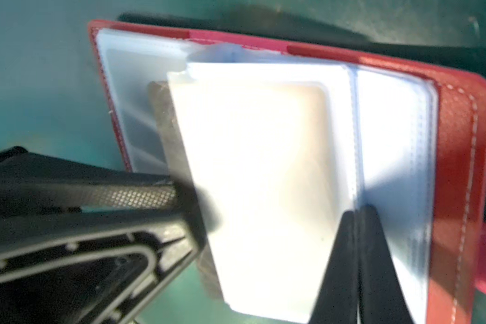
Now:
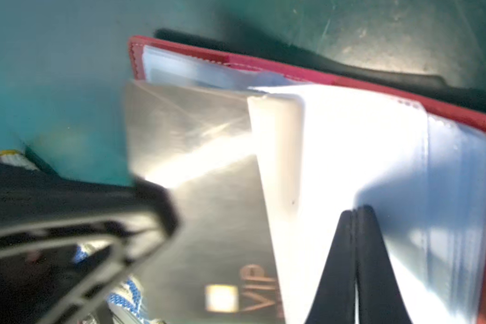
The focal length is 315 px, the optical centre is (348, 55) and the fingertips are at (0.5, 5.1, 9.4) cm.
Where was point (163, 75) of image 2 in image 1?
[120, 54]
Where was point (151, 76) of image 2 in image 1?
[107, 56]
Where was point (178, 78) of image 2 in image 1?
[136, 56]
